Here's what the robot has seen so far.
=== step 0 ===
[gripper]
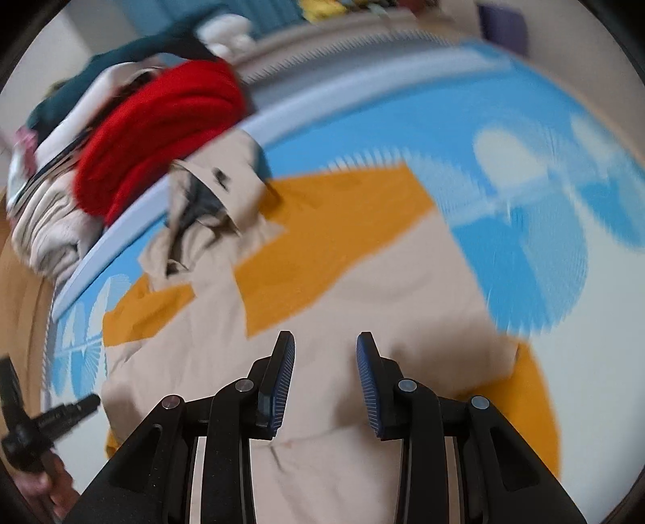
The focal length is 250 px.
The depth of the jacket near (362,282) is 8.6 inches.
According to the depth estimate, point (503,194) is 9.5 inches from the camera.
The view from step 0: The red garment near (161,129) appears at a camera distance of 16.4 inches.
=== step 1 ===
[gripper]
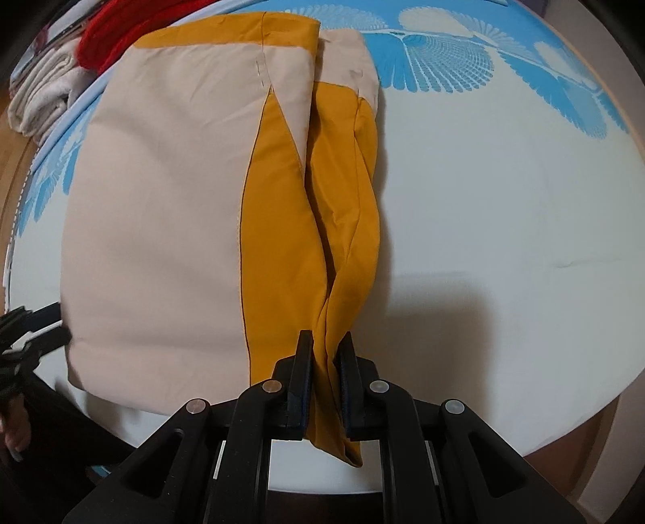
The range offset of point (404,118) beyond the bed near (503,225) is 0.9 inches.
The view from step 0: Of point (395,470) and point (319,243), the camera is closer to point (395,470).
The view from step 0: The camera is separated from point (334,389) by 8.2 inches.
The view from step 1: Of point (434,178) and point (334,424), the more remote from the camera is point (434,178).
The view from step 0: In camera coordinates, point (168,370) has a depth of 10.3 inches.
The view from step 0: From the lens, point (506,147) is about 10.7 inches away.
